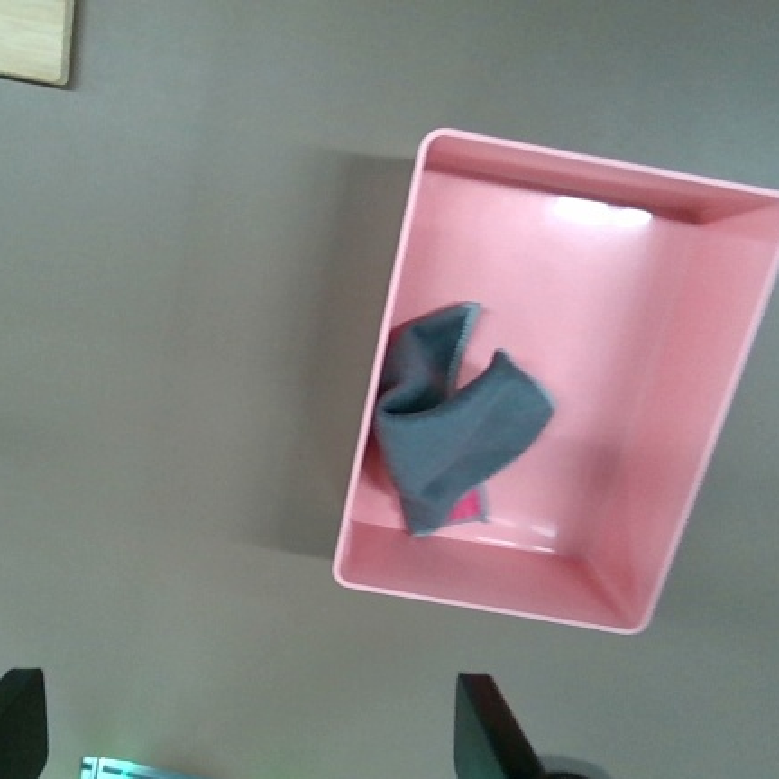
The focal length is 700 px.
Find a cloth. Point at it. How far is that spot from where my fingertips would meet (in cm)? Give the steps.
Where the fingertips would meet: pixel (257, 689), depth ≈ 16.4 cm
Cloth: pixel (446, 437), depth ≈ 51.5 cm
Forward = object depth - fingertip depth = 51.5 - 16.4 = 35.1 cm
Right of the fingertips ≈ 11.6 cm
Down from the fingertips ≈ -5.9 cm
Total distance = √(forward² + right² + down²) = √(35.1² + 11.6² + (-5.9)²) = 37.4 cm
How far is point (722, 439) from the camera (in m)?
0.58
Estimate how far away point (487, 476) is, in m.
0.57
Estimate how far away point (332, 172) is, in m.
0.53
